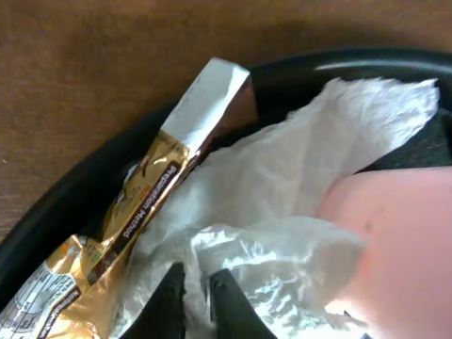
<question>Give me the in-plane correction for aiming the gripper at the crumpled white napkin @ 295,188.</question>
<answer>Right: 0.036 m; up: 0.016 m.</answer>
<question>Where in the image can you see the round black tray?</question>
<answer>40,235</answer>
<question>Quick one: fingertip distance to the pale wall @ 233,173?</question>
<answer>Not in frame.</answer>
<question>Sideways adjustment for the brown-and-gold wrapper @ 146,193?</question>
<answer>Left: 0.014 m.</answer>
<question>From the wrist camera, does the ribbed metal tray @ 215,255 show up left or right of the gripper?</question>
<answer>Not in this picture.</answer>
